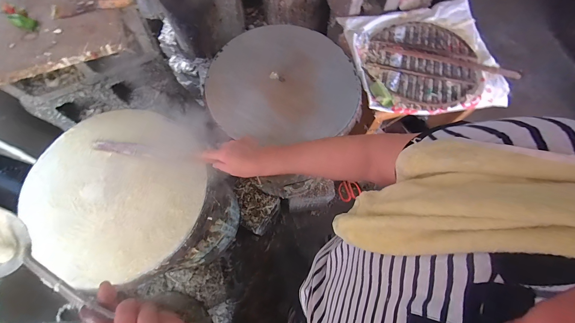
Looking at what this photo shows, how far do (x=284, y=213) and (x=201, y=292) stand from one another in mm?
560

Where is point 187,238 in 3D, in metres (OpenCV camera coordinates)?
(-0.200, 0.155, 0.504)

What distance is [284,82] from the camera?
612mm

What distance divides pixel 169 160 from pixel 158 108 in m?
0.521

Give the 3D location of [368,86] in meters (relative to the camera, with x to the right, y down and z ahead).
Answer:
(0.265, -0.245, 0.825)

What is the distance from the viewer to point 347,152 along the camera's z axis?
0.399 meters

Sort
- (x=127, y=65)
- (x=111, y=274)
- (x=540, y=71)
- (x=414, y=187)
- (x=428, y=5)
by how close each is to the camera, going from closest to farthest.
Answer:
1. (x=414, y=187)
2. (x=111, y=274)
3. (x=127, y=65)
4. (x=428, y=5)
5. (x=540, y=71)

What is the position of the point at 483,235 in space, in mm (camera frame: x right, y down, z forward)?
(141, 53, 180)

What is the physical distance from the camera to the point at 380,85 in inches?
31.79

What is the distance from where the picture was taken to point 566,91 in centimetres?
155.8

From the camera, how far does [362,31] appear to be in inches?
35.67

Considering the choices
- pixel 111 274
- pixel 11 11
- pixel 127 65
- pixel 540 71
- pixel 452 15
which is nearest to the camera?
pixel 111 274

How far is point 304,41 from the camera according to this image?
0.646 meters

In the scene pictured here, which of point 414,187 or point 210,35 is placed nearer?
point 414,187

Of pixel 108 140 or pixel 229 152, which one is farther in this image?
pixel 108 140

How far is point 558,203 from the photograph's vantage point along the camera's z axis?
14.7 centimetres

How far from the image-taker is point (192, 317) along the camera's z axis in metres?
0.783

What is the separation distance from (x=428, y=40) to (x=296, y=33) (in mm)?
545

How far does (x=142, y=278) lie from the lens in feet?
1.567

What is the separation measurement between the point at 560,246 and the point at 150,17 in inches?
68.77

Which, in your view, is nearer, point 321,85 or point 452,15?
point 321,85

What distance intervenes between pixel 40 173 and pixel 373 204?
0.674 meters

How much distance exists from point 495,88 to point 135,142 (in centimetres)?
106.8
